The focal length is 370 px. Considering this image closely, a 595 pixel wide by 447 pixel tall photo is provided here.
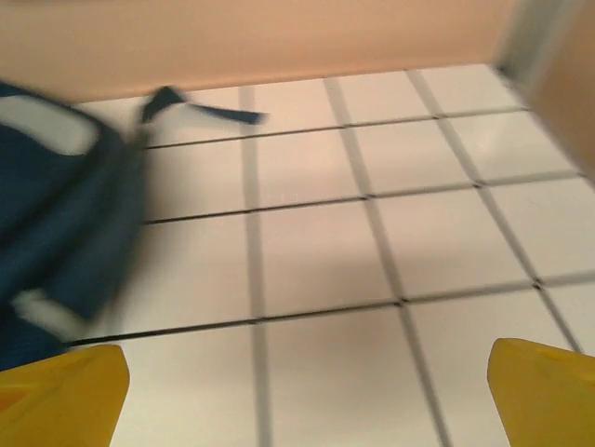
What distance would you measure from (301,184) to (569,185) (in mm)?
235

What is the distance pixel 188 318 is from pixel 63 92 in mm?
359

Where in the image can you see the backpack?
(56, 214)

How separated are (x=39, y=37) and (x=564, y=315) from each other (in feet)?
1.818

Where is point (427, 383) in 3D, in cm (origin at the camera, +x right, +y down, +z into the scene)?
(7.9, 9.5, 22.2)

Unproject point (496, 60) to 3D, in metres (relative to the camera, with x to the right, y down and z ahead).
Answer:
(0.254, -0.211, 0.461)

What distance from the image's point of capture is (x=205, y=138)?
1.243 feet

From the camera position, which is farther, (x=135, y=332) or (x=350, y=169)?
(x=350, y=169)

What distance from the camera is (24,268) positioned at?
0.741 ft

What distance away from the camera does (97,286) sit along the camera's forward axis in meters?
0.235

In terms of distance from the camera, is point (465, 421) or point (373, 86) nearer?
point (465, 421)

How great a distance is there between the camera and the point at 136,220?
26.6 cm

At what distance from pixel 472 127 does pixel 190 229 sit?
295mm

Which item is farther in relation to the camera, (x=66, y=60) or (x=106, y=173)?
(x=66, y=60)

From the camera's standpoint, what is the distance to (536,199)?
0.309 metres

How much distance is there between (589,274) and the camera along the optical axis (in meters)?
0.264

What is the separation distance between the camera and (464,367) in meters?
0.227

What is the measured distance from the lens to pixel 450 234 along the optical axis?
29.1cm
